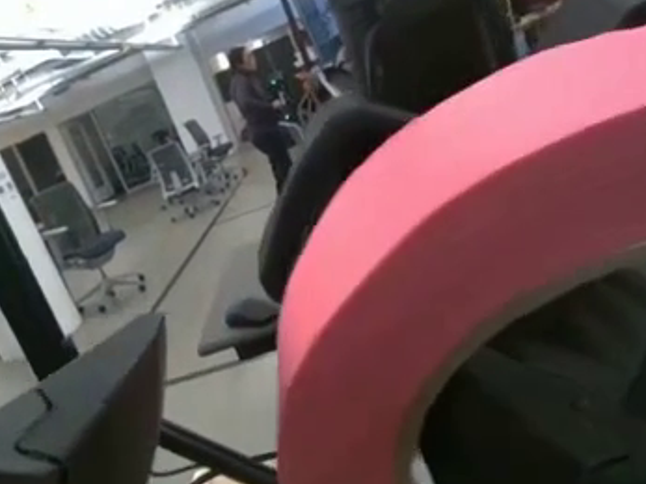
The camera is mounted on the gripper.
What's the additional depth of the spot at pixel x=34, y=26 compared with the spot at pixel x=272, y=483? 11.9 ft.
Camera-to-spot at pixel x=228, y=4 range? 16.4 ft.
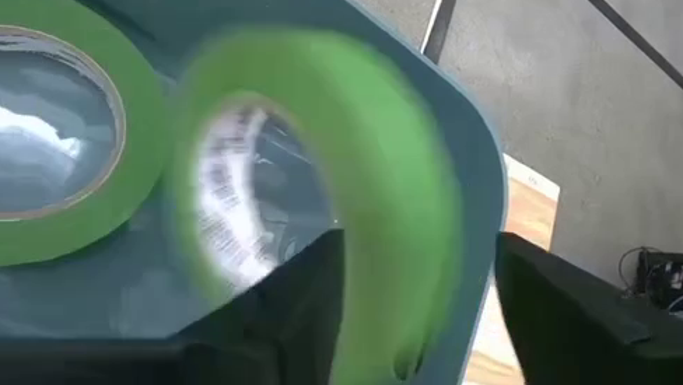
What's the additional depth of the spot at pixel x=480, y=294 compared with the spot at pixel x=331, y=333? 0.3 ft.
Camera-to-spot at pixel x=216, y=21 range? 0.7 ft.
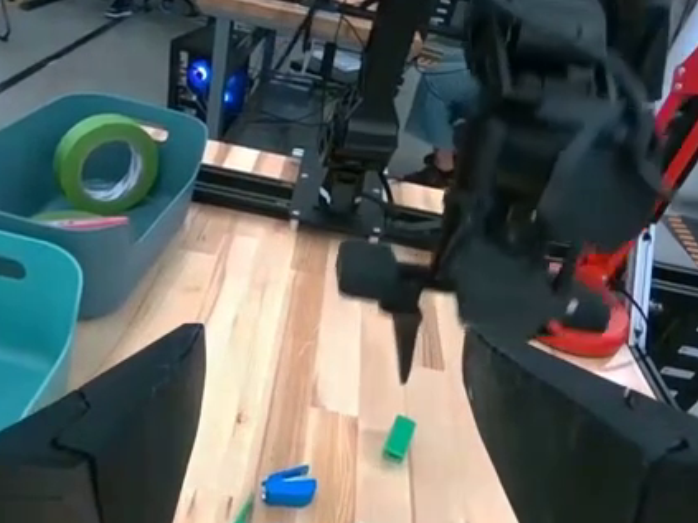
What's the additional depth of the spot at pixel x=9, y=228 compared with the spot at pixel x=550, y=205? 0.4 ft.
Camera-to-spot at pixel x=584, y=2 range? 1.0 ft.
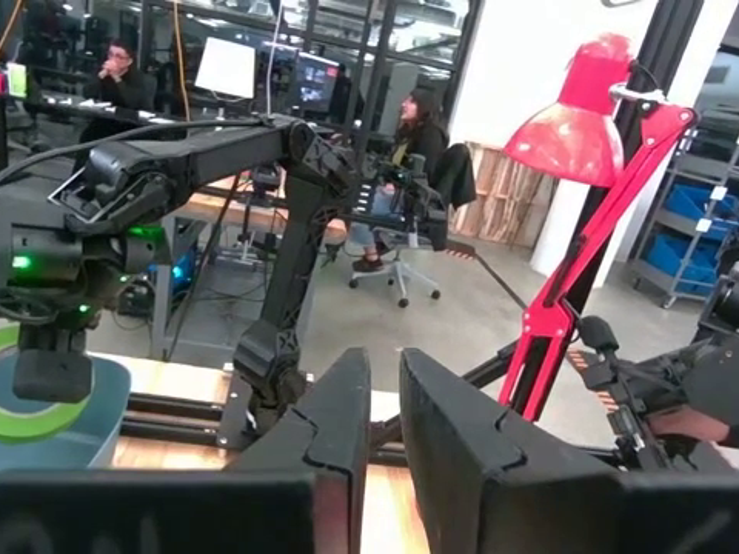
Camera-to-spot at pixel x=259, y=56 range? 6.9 ft.
